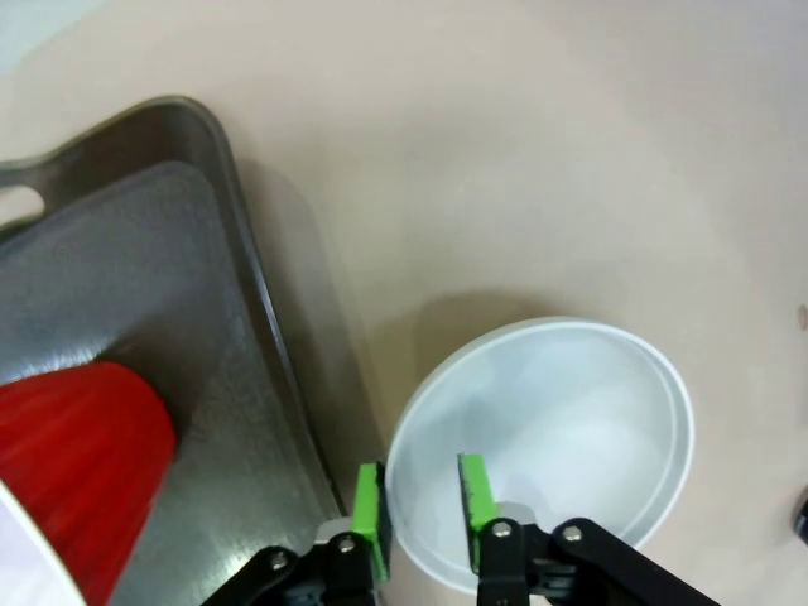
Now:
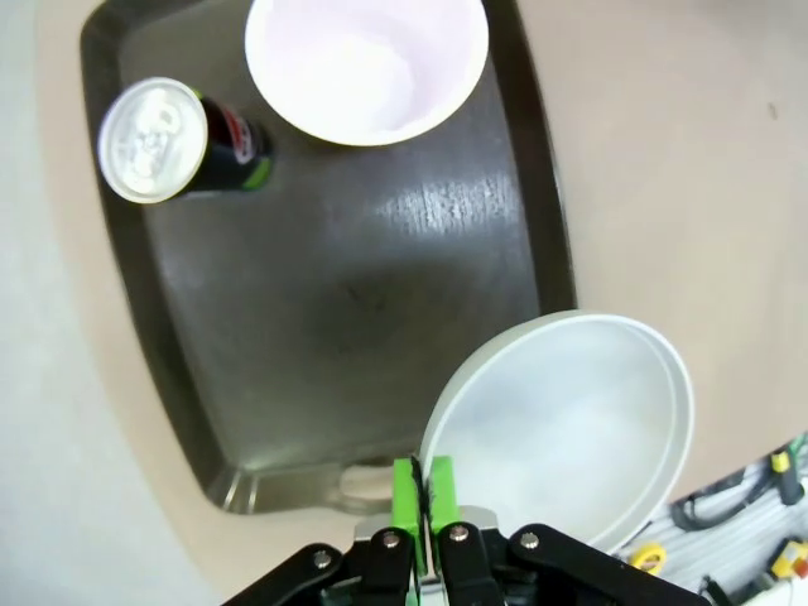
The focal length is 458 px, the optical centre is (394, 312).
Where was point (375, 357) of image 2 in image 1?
out of view
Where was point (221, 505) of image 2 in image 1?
out of view
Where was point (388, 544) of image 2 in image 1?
on the gripper
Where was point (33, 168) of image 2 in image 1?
out of view
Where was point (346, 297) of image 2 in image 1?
out of view
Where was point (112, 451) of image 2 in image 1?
out of view
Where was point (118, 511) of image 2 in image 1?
out of view
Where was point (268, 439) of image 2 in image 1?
out of view
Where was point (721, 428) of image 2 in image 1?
out of view
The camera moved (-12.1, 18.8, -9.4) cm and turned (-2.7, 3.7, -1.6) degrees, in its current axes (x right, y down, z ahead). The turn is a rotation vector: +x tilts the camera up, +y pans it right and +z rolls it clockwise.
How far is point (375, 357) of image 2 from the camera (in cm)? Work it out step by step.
Match in image 1: out of view, so can't triangulate
Depth ≈ 31.7 cm
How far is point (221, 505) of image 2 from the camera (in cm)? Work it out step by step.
Match in image 1: out of view, so can't triangulate
Depth ≈ 32.9 cm
